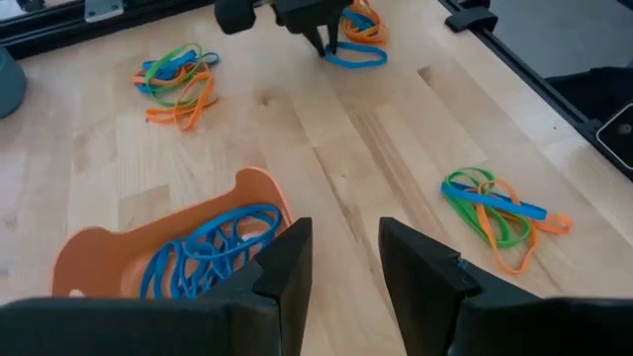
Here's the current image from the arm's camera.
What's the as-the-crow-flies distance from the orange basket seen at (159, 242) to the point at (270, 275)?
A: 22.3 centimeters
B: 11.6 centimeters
A
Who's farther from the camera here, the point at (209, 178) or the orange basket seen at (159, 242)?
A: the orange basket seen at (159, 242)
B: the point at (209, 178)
B
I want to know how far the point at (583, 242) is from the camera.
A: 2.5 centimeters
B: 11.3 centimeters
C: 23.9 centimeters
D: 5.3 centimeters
C
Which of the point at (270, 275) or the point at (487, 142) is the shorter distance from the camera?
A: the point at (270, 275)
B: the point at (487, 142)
A
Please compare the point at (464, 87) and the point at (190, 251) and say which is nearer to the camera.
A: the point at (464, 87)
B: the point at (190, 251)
B
